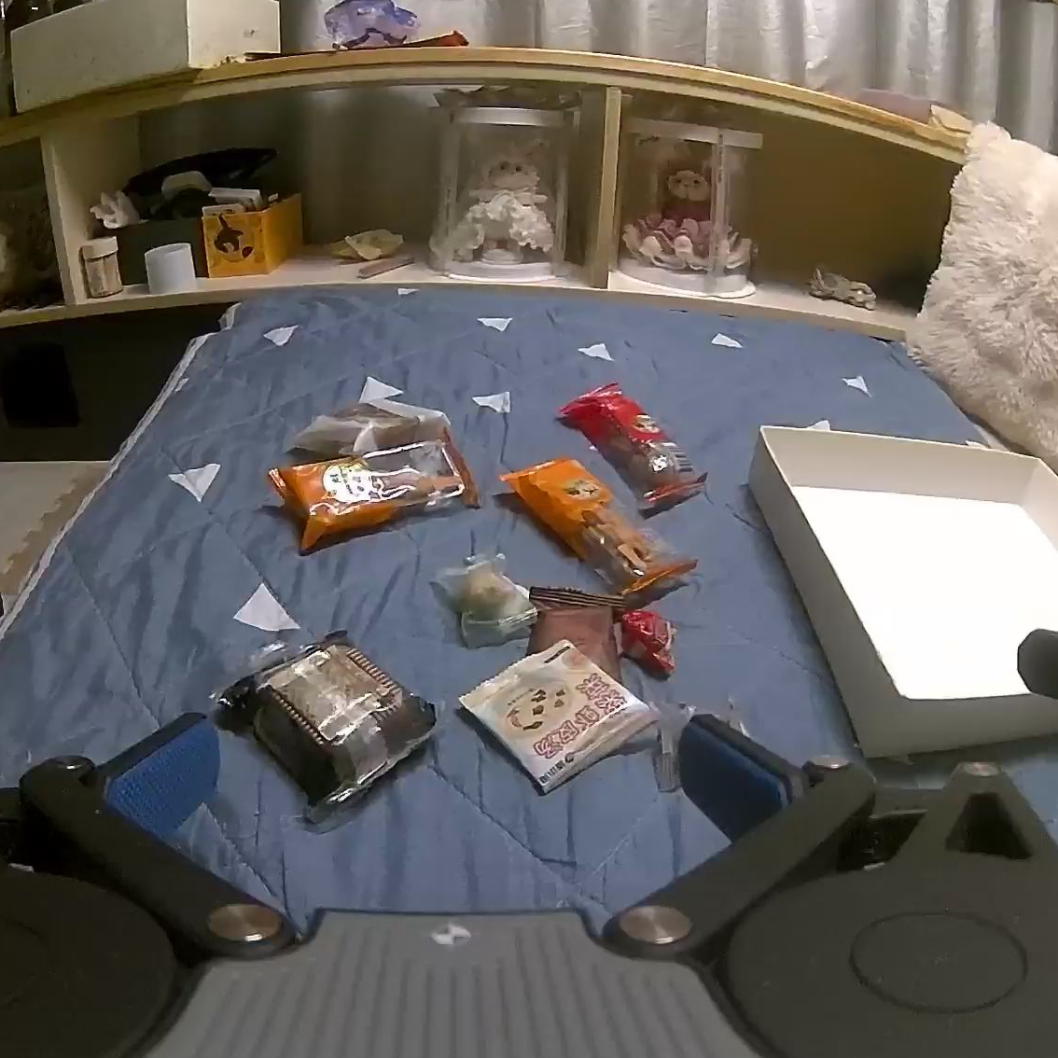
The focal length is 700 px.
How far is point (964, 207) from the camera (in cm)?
58.9
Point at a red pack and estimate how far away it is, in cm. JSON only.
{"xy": [632, 441], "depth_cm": 51.1}
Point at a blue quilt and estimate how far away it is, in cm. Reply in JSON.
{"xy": [124, 585], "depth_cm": 39.0}
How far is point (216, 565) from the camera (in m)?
0.41
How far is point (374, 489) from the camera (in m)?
0.45
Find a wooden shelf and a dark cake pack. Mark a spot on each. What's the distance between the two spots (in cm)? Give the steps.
Wooden shelf: at (451, 64), depth ≈ 62.3 cm
Dark cake pack: at (324, 712), depth ≈ 30.0 cm
Difference across the image ≈ 60.9 cm
Depth difference = 62.3 - 30.0 = 32.3 cm
Straight-line distance = sqrt(difference across the image^2 + depth difference^2) = sqrt(60.9^2 + 32.3^2) = 68.9 cm
